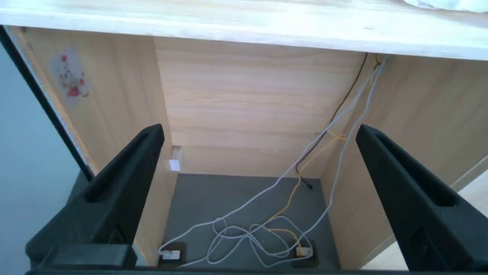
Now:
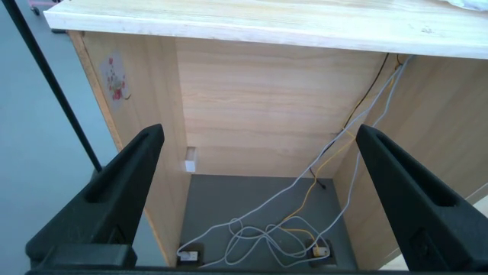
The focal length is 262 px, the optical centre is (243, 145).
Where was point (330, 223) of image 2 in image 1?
[315, 223]
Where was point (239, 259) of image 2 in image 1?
[222, 258]
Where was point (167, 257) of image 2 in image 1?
[146, 255]
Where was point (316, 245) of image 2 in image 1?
[298, 245]
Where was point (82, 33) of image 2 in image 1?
[23, 30]
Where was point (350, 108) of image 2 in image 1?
[333, 108]
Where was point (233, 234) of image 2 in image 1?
[217, 233]
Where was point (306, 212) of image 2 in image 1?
[291, 212]
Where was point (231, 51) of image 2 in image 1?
[210, 50]
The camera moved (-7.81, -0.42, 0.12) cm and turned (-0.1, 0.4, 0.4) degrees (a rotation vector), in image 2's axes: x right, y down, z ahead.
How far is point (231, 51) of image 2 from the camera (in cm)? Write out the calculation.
In image 1: (210, 50)
Lens distortion: small
Corrected for the turn = (210, 50) rotated by (0.1, -0.4, -0.4) degrees = (207, 50)
Disparity in x = 207 - 231 = -24 px
Pixels from centre = 207 - 243 = -36 px
Depth = (focal length · move right - pixels from centre · move ahead) / disparity = (262 · (-7.81) - (-36) · 0.12) / (-24) = (-2046.22 - (-4.32)) / (-24) = -2041.9 / (-24) = 85.1 cm
